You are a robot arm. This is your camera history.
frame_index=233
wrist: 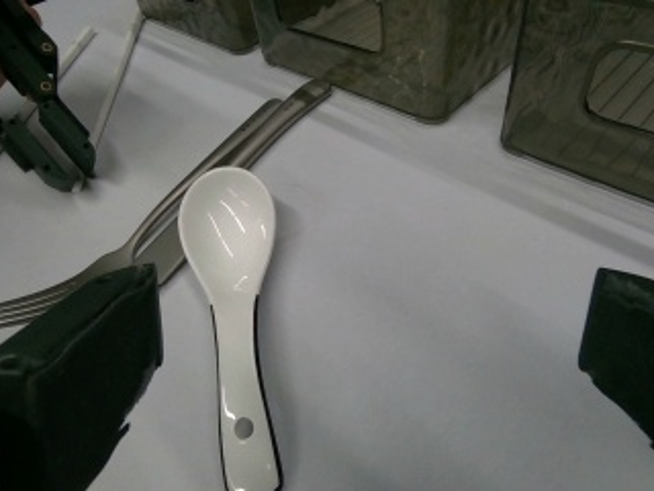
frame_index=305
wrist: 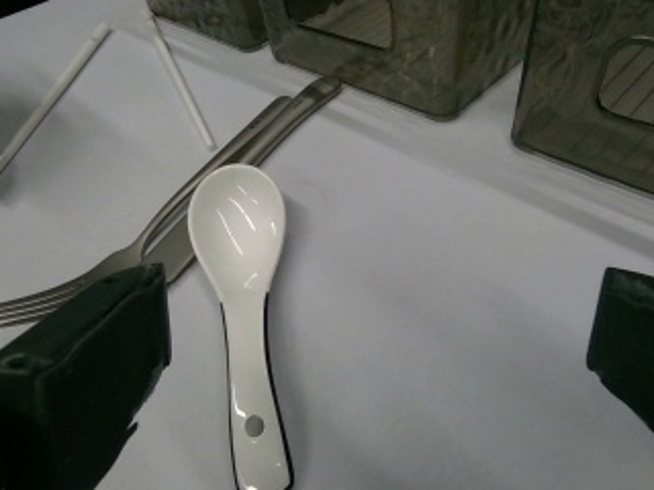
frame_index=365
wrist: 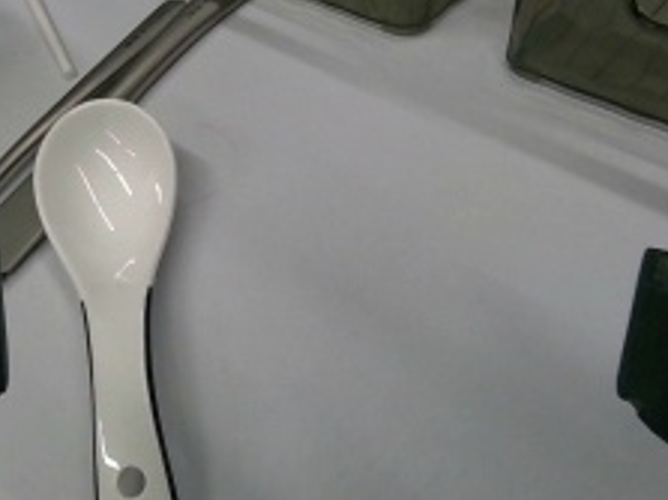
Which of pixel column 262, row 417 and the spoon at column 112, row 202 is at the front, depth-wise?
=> pixel column 262, row 417
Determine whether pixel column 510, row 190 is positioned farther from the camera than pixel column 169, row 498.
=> yes
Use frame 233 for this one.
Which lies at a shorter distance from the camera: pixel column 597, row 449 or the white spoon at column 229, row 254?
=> pixel column 597, row 449
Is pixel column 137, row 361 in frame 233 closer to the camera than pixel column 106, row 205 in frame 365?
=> yes
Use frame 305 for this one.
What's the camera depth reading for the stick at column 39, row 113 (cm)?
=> approx. 31.7 cm
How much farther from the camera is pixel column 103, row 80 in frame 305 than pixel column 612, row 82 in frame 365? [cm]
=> 12.9 cm
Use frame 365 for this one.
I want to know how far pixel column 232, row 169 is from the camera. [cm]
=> approx. 20.3 cm
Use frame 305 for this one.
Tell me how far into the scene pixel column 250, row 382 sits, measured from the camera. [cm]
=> approx. 15.0 cm
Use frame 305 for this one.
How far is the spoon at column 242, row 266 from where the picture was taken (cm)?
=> approx. 17.9 cm
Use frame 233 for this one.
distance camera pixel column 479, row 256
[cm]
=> approx. 17.8 cm
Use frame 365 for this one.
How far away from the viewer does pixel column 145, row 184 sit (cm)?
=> approx. 18.3 cm
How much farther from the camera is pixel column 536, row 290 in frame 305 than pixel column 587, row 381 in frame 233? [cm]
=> 2.2 cm
